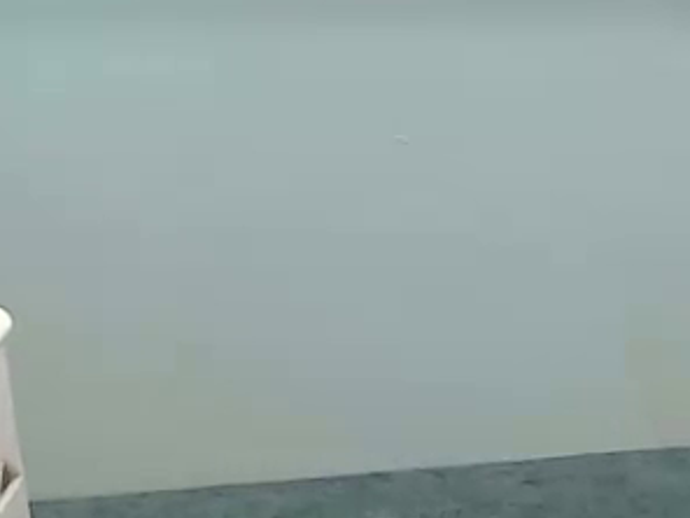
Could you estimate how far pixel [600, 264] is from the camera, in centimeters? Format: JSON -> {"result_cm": 47.4}
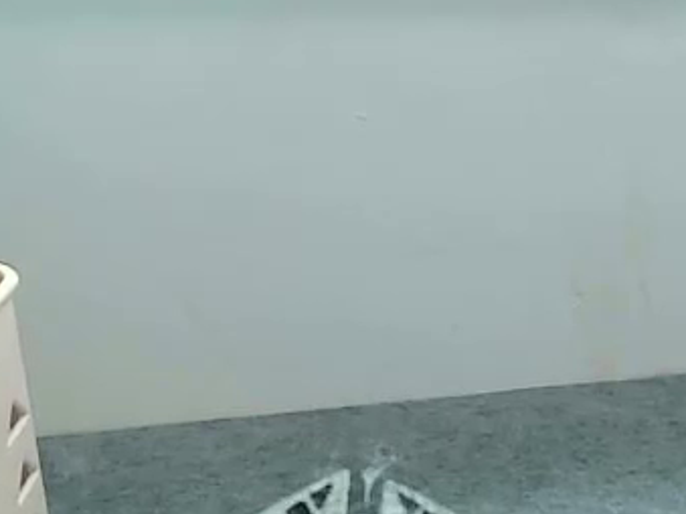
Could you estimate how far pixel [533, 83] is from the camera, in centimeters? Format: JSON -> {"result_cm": 45.0}
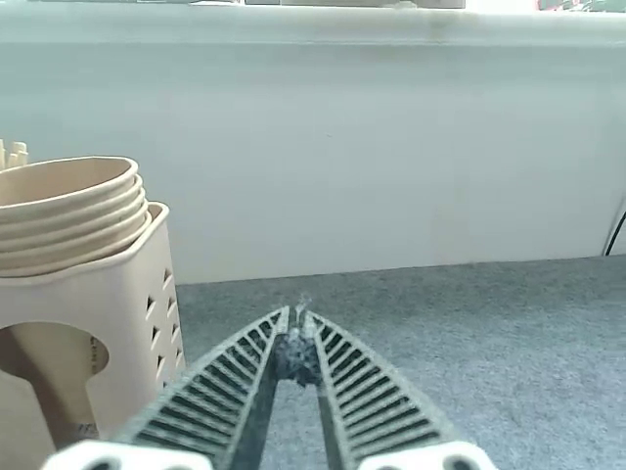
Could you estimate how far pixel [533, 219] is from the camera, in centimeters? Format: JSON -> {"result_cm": 51.3}
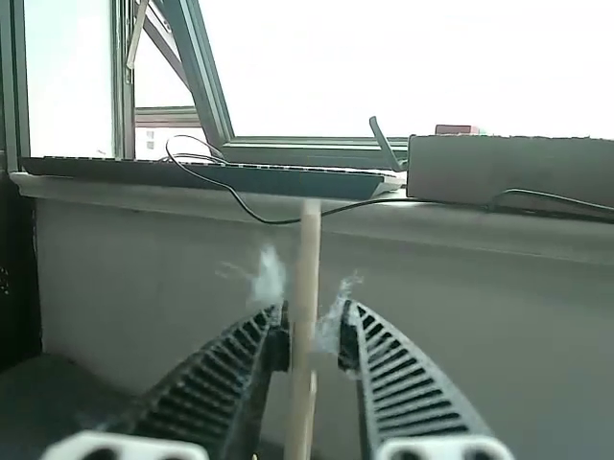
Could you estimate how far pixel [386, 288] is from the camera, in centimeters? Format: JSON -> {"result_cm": 38.8}
